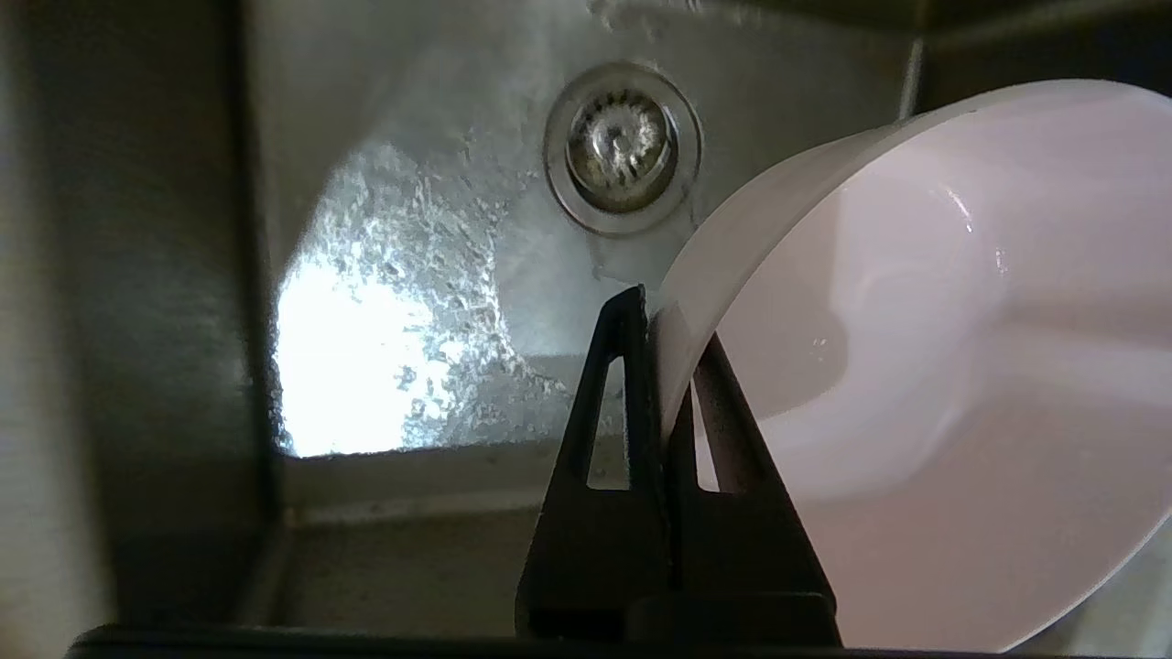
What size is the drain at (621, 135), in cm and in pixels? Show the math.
Actual size: about 11.8 cm
Opposite edges: (621, 63), (621, 234)
Apparent size = 234 - 63 = 171 px
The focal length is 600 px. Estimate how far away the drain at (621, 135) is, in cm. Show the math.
Distance from the camera = focal length * actual size / apparent size = 600 * 11.8 / 171 = 41.4 cm
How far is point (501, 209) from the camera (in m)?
0.411
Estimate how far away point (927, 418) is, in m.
0.171
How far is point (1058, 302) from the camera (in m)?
0.155
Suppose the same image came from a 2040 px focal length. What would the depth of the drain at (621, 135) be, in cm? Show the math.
Distance from the camera = focal length * actual size / apparent size = 2040 * 11.8 / 171 = 140.8 cm
